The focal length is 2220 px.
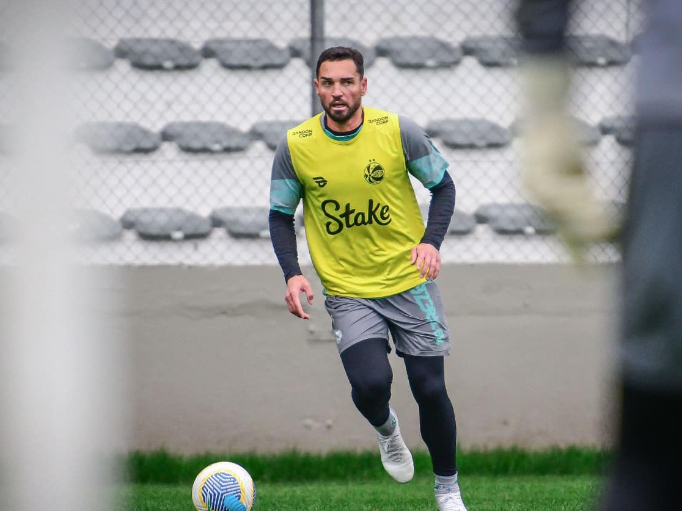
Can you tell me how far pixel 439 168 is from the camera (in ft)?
32.8

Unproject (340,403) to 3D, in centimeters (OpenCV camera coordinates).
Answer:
(-1, 94, 1400)

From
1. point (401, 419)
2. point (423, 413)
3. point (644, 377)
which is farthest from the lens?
point (401, 419)

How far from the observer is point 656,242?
3169 millimetres

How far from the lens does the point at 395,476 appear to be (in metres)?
10.5

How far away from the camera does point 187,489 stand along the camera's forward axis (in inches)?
489

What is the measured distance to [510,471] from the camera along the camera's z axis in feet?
44.6

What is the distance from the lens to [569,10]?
3.33 metres

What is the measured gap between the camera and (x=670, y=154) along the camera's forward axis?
3.13 m

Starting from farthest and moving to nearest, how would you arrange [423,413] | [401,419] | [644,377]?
[401,419] > [423,413] > [644,377]

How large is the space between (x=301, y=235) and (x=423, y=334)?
4.54 m

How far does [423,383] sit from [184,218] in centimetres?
490

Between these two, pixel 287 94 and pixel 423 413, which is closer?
pixel 423 413

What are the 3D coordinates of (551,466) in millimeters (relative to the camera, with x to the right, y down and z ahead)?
(1300, 1302, 13668)

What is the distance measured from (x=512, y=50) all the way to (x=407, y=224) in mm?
4250

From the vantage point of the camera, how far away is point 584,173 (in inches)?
132

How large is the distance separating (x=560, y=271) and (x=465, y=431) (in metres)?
1.20

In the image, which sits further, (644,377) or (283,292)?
(283,292)

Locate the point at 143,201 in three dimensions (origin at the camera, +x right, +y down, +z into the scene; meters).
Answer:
(-1.26, -0.34, 14.18)

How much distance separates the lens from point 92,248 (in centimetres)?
1416

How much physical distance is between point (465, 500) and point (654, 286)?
7.89 m

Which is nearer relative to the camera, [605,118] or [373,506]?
[373,506]

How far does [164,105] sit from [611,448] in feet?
35.8
